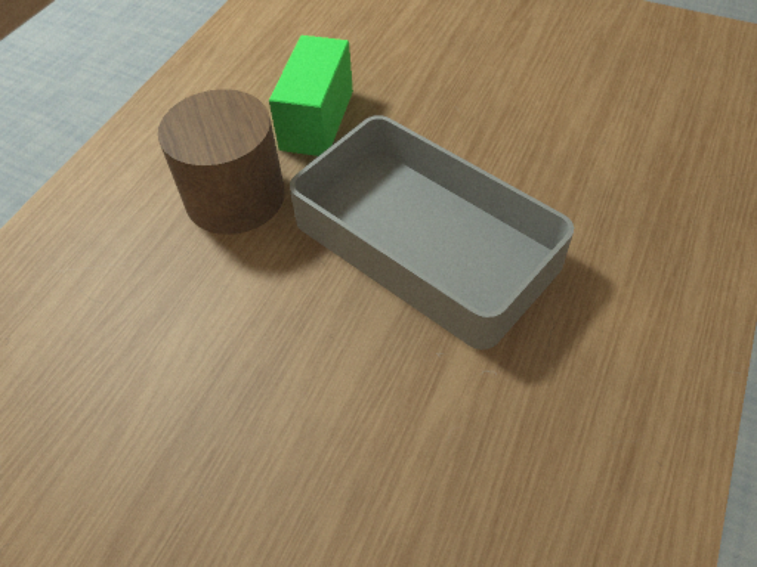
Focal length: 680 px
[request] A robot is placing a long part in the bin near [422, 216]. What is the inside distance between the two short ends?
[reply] 5 inches.
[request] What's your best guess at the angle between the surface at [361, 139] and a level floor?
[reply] 89 degrees.
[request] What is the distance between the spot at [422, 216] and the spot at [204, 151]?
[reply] 4 inches.
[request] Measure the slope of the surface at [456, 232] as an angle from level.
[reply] 0 degrees.
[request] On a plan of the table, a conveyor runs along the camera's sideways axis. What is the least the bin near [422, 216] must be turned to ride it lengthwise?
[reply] 41 degrees.
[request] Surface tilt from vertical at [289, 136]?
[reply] 0 degrees.
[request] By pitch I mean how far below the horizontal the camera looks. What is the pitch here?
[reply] 54 degrees.
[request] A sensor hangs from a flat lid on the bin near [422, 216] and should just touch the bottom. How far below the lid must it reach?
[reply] 1 inch.
